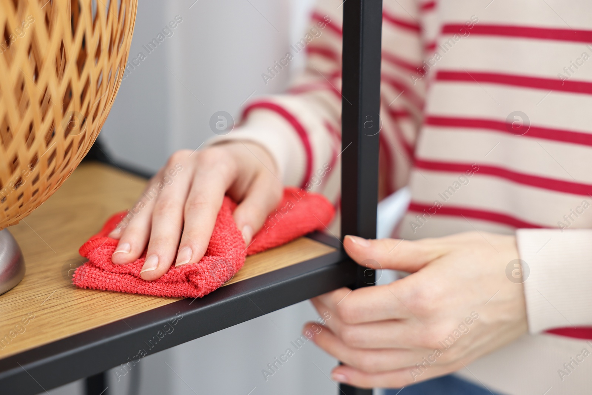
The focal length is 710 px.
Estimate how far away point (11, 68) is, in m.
0.483
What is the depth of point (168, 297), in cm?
59.2
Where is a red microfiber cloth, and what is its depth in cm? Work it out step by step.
Location: (217, 255)
Edge pixels: (76, 284), (334, 214)
Apparent size = sqrt((334 - 76)^2 + (284 - 214)^2) = 267 px
Real size: about 23.0 cm
Depth = focal length * real size / apparent size = 710 * 23.0 / 267 = 61.2 cm
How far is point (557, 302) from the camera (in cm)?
75.4
